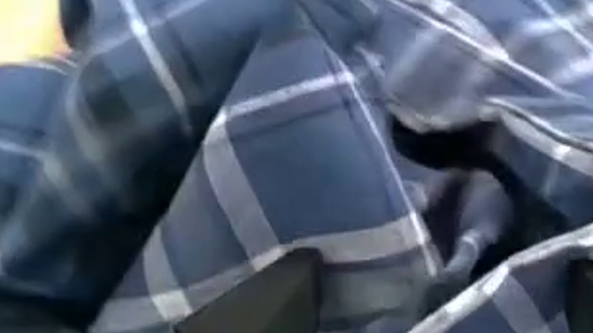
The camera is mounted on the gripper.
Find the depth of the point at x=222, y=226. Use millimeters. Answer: around 122 millimeters
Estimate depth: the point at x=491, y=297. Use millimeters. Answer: around 111 millimeters
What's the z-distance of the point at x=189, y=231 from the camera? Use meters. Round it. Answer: around 0.12 meters
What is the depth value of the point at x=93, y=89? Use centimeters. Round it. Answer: around 14 centimeters
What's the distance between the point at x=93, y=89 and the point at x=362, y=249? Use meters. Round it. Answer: around 0.07 meters
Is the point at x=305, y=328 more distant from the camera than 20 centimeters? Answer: no
